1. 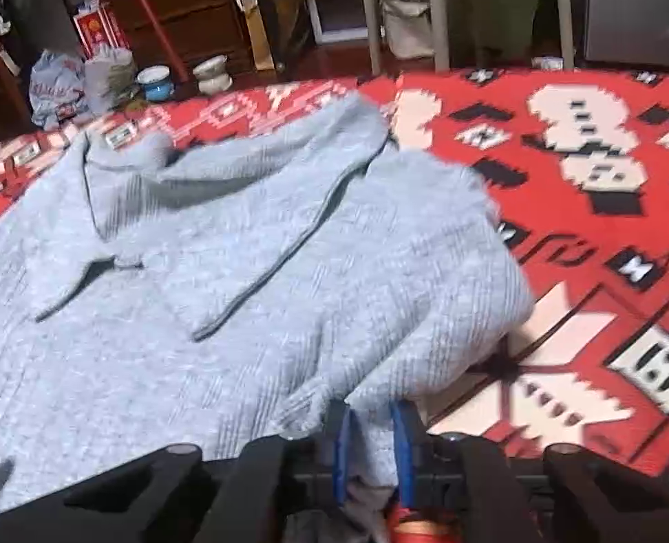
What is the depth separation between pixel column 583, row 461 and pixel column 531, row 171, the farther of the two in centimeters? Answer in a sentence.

Behind pixel column 583, row 461, at a greater camera distance, sits pixel column 531, row 171, by 18.4 centimeters.

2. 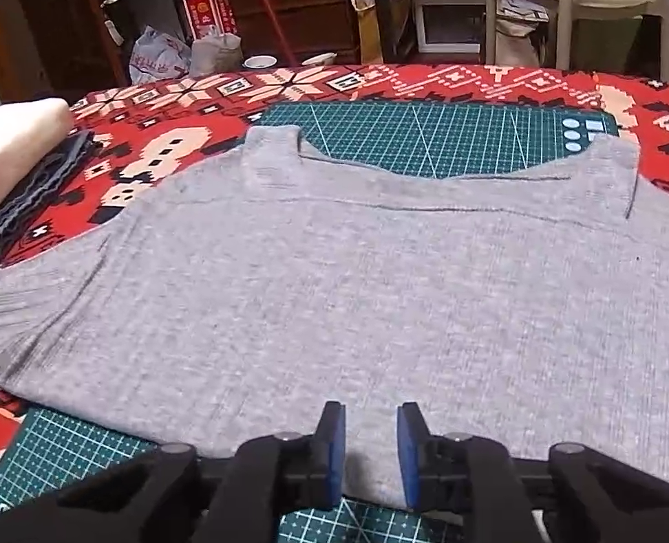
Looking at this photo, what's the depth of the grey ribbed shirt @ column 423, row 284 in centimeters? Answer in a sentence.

By my estimate, the grey ribbed shirt @ column 423, row 284 is 25.2 centimeters from the camera.

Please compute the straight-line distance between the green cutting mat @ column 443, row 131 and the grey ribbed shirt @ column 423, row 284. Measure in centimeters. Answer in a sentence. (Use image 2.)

A string stretched from the green cutting mat @ column 443, row 131 to the grey ribbed shirt @ column 423, row 284 would measure 16.7 centimeters.

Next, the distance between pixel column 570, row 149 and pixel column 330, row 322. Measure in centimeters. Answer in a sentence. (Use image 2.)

Measured in 3D, the distance from pixel column 570, row 149 to pixel column 330, row 322 is 21.6 centimeters.

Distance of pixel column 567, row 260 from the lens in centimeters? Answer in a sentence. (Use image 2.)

Pixel column 567, row 260 appears at a camera distance of 24.5 centimeters.

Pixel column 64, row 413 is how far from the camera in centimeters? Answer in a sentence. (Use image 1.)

Measured from the camera, pixel column 64, row 413 is 20.5 centimeters away.

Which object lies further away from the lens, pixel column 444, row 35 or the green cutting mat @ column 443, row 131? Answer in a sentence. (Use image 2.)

Looking at pixel column 444, row 35 and the green cutting mat @ column 443, row 131, the one further back is pixel column 444, row 35.

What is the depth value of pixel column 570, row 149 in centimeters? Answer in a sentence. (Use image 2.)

The distance from the camera to pixel column 570, row 149 is 32.5 centimeters.

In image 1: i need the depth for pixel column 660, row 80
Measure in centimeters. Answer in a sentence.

The camera sees pixel column 660, row 80 at a depth of 30.5 centimeters.

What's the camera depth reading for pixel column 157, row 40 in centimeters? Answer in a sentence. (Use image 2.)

Measured from the camera, pixel column 157, row 40 is 199.3 centimeters away.

